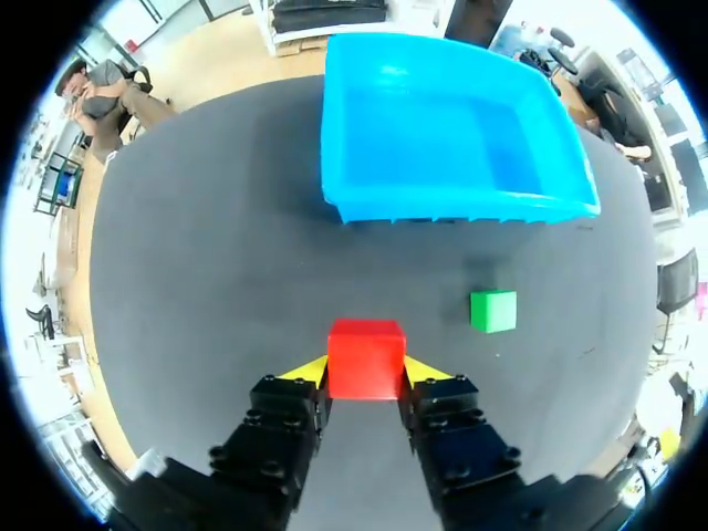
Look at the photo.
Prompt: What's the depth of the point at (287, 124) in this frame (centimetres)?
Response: 18.8 centimeters

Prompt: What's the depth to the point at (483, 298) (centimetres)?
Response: 16.0 centimeters

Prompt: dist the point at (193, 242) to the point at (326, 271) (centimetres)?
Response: 13.8 centimeters

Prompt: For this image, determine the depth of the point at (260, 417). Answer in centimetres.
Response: 6.4 centimeters

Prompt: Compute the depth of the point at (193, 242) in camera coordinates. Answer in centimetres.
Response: 17.9 centimeters

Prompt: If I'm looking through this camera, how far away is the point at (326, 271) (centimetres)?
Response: 18.1 centimeters

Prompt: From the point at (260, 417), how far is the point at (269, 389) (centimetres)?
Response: 1.4 centimeters

